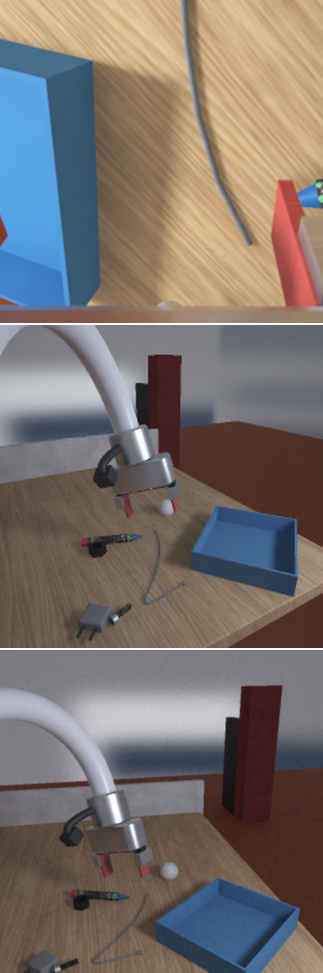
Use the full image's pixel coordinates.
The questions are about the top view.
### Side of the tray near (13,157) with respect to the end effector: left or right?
Left

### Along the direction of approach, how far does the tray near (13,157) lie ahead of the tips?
138 millimeters

